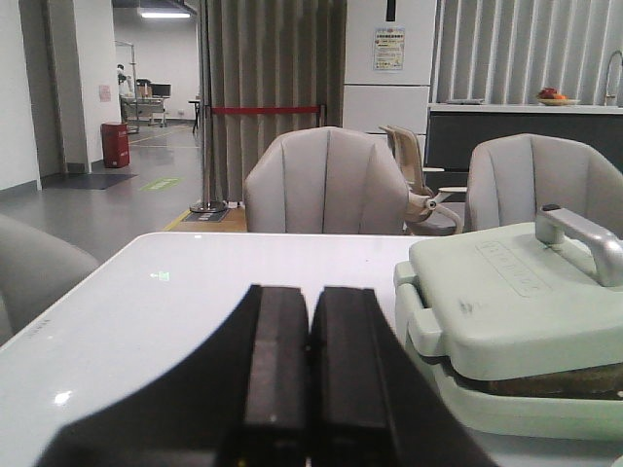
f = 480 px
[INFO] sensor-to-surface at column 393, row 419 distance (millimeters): 72
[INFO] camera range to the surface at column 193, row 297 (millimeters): 663
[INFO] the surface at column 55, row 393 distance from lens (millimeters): 451
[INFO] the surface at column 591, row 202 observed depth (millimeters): 1338
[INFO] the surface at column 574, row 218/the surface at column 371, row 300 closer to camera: surface at column 371, row 300
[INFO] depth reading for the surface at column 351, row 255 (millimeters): 838
